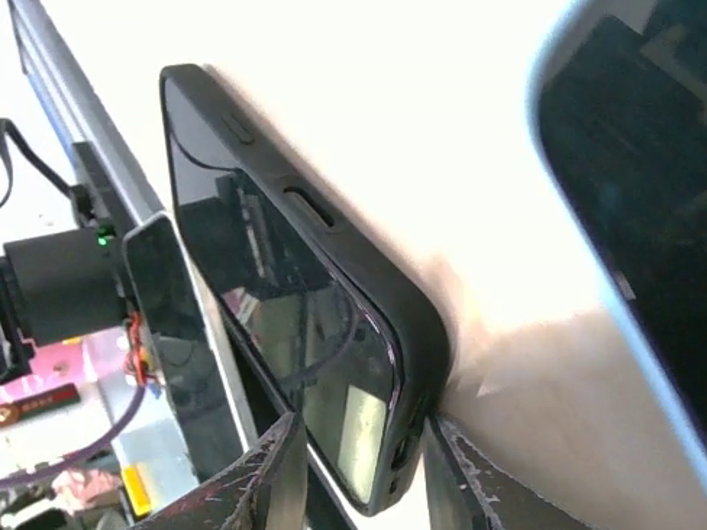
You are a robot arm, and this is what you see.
I want to know the distance between the gripper fingertips and the black case at pixel <313, 313>. In inches, please.
=> approx 1.3 in
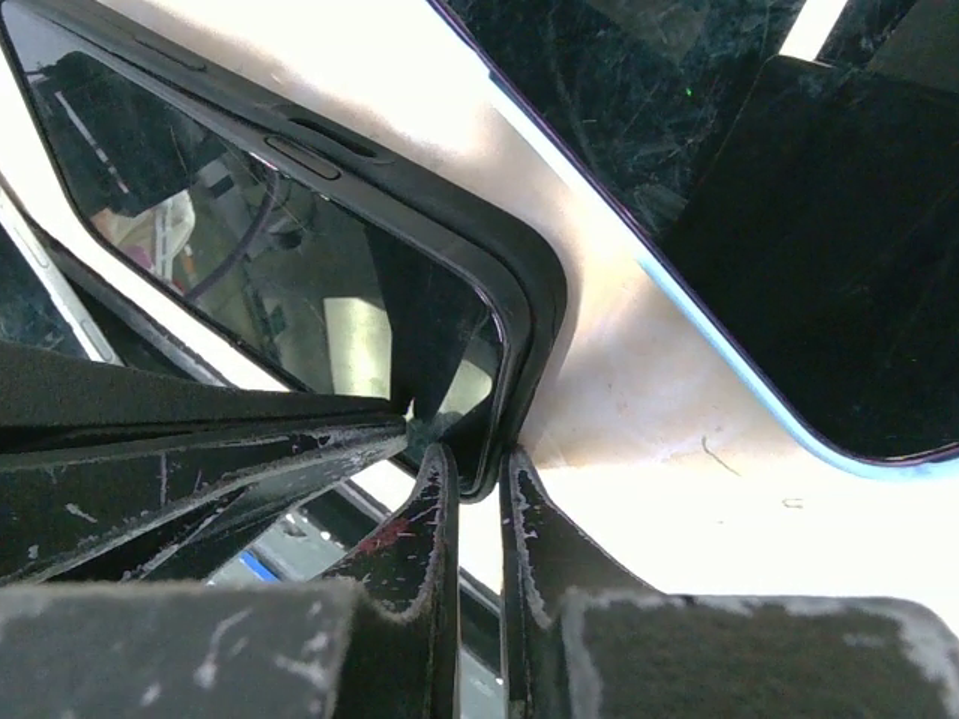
I want to know the distance between the gripper fingertips and the black phone case at pixel <274, 255>. In inches, please.
=> approx 2.5 in
